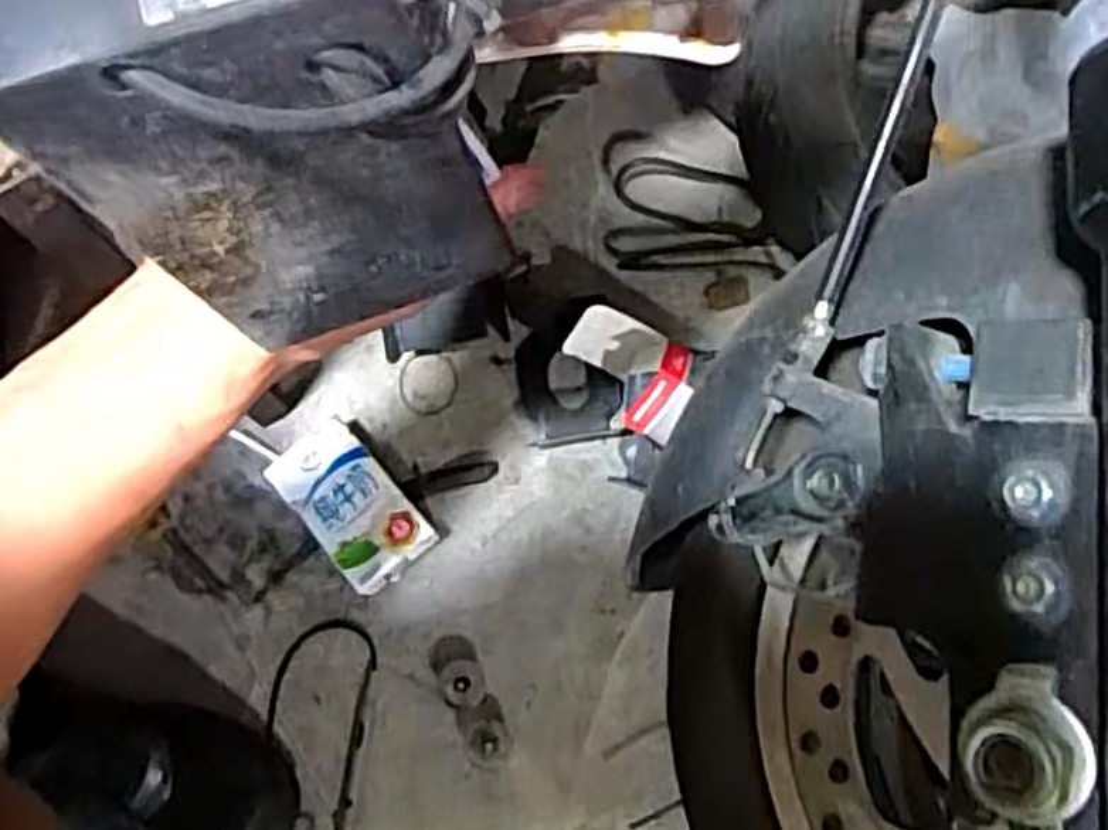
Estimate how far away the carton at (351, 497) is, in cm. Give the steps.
Edge pixels: (298, 439), (404, 569)
Physical size ≈ 11.5 cm
Size in pixels = sqrt((404 - 298)^2 + (569 - 439)^2) = 168 px
Focal length ≈ 1080 px
Depth = focal length * physical size / size in pixels = 1080 * 11.5 / 168 = 73.9 cm
